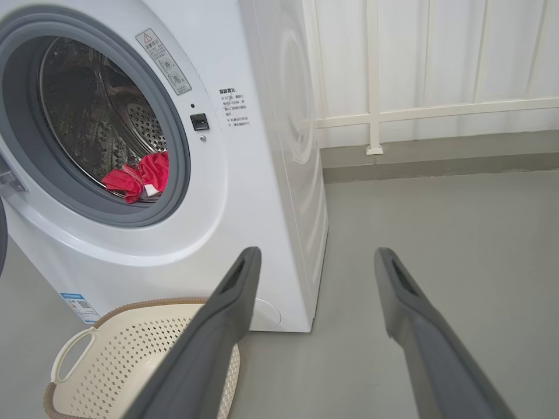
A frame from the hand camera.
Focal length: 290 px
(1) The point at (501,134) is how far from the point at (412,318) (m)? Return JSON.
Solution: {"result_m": 1.600}
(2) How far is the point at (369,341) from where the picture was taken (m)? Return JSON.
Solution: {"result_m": 0.579}
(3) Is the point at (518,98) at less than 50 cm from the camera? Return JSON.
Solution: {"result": false}
